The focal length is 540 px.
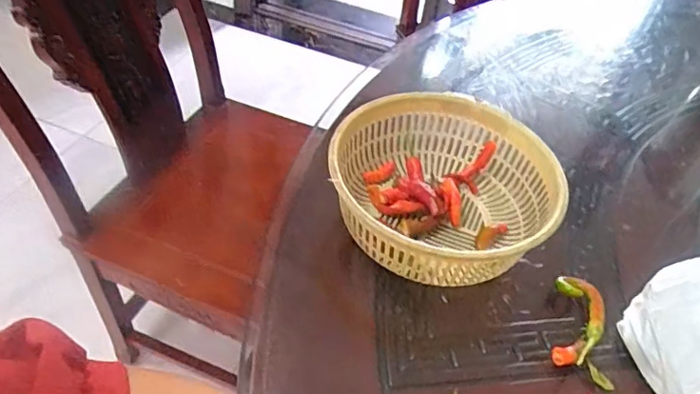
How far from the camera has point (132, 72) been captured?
949 mm

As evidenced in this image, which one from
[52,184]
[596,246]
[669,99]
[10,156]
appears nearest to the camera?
[596,246]

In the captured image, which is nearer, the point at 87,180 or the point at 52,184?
the point at 52,184

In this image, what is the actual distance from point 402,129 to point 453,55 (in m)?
0.258

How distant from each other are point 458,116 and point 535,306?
0.628 ft

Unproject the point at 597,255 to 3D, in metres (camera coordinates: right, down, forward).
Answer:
(0.230, 0.054, 0.502)

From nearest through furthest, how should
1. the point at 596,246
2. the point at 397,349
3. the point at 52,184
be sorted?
1. the point at 397,349
2. the point at 596,246
3. the point at 52,184

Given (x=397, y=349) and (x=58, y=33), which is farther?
(x=58, y=33)

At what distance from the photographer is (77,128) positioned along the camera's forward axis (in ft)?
5.772

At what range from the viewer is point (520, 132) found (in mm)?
480

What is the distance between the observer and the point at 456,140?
54.0 centimetres

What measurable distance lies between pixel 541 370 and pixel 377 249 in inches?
6.12

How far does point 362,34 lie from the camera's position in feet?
7.427

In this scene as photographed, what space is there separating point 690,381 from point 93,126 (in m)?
1.790

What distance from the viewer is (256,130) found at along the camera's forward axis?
109.0 centimetres

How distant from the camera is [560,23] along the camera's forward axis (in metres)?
0.817

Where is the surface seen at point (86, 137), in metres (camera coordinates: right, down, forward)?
(-0.858, -0.193, 1.756)

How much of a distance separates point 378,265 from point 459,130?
172 millimetres

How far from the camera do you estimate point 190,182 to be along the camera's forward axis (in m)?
1.026

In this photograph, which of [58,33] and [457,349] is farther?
[58,33]

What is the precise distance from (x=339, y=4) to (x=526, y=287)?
233.8 centimetres

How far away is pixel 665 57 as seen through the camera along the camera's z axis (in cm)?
76.3

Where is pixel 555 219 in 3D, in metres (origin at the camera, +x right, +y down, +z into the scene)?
(0.159, 0.017, 0.418)
